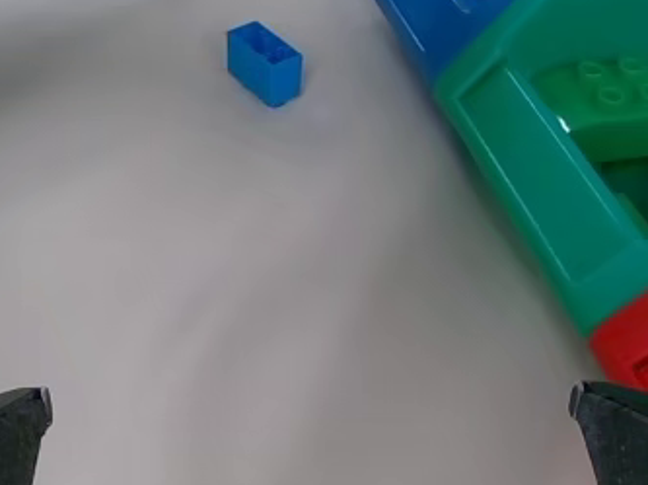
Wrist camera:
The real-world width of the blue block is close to 0.024 metres.
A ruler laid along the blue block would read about 0.039 metres.
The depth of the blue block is 0.315 metres.
